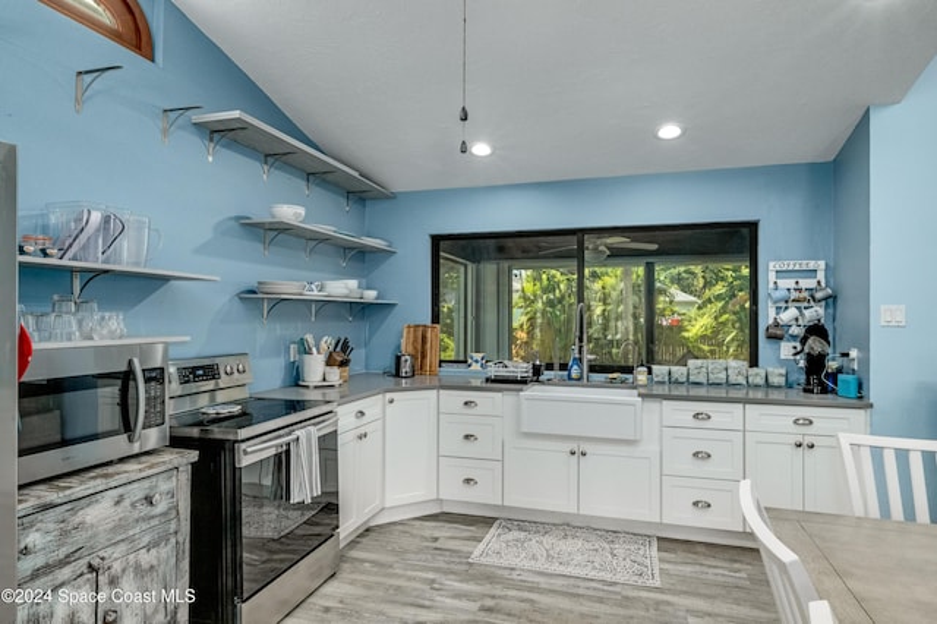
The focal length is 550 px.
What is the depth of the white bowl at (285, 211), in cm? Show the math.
Edge pixels: (270, 210), (305, 215)
Physical size ≈ 19.6 cm
Size in the image = √((305 - 270)² + (215 - 210)²) = 35 px
Distance from the camera = focal length · physical size / size in the image = 550 · 19.6 / 35 = 308.0 cm
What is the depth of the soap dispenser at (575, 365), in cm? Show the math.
Edge pixels: (574, 346), (574, 380)
Physical size ≈ 25.2 cm
Size in the image = 380 - 346 = 34 px
Distance from the camera = focal length · physical size / size in the image = 550 · 25.2 / 34 = 407.6 cm
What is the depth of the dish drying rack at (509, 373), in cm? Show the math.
Edge pixels: (485, 372), (532, 372)
Physical size ≈ 33.5 cm
Size in the image = 532 - 485 = 47 px
Distance from the camera = focal length · physical size / size in the image = 550 · 33.5 / 47 = 392.0 cm
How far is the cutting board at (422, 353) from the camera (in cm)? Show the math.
Edge pixels: (420, 324), (420, 375)
Physical size ≈ 39.4 cm
Size in the image = 375 - 324 = 51 px
Distance from the camera = focal length · physical size / size in the image = 550 · 39.4 / 51 = 424.9 cm
